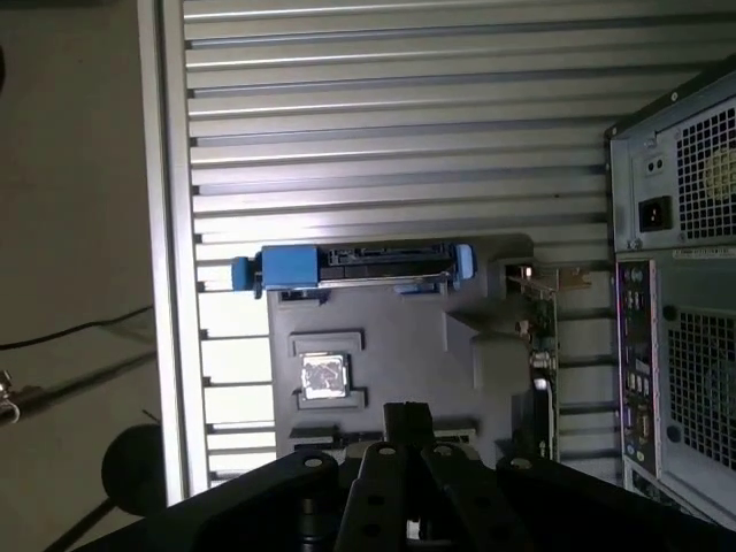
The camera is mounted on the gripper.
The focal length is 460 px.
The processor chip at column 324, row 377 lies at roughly 36 cm from the camera.
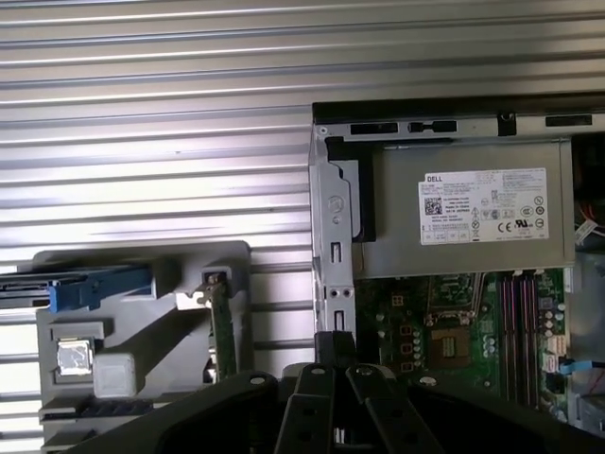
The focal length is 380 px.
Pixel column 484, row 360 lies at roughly 37 cm from the camera.
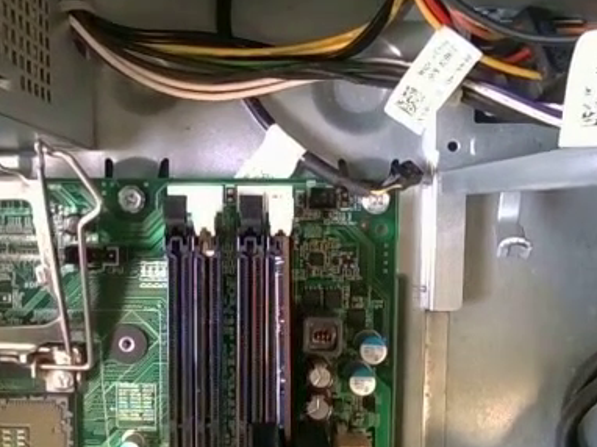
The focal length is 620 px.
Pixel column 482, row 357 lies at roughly 21 cm from the camera.
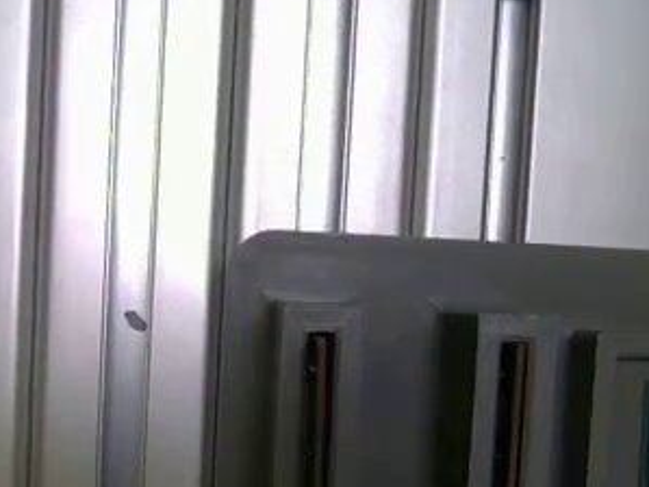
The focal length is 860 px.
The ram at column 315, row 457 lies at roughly 16 cm from the camera.
